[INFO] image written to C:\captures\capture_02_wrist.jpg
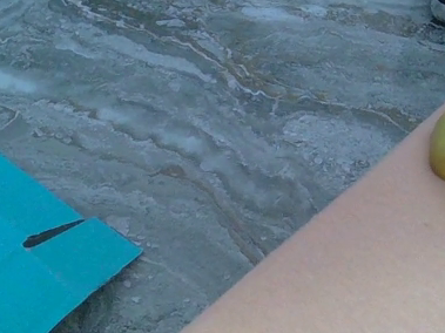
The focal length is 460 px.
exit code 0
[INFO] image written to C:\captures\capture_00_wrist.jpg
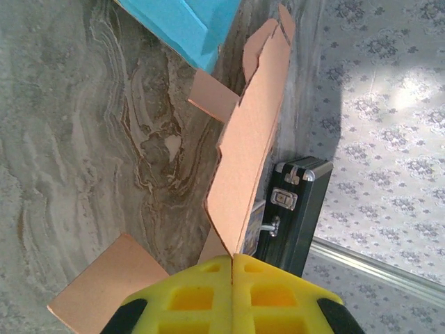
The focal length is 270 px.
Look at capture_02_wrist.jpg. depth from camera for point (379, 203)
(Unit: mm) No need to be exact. 64mm or so.
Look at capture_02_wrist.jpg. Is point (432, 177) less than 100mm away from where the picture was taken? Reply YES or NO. YES
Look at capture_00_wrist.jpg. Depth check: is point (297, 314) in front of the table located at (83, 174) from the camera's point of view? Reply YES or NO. YES
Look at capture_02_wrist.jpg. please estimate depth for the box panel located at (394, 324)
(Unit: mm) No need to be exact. About 50mm.
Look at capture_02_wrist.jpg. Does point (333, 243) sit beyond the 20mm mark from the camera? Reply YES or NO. YES
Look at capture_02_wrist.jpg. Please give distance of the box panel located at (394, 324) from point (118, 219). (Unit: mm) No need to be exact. Just about 144mm.
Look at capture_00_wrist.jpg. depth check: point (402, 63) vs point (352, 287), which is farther Point (352, 287), it's more distant.
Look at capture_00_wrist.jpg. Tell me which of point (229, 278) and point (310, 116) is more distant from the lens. Point (310, 116) is farther.
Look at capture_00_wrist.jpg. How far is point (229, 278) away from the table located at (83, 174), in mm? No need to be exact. That's roughly 120mm.
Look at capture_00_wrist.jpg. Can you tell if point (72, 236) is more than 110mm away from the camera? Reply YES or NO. YES
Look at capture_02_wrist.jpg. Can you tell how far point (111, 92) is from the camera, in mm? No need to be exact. 230mm.
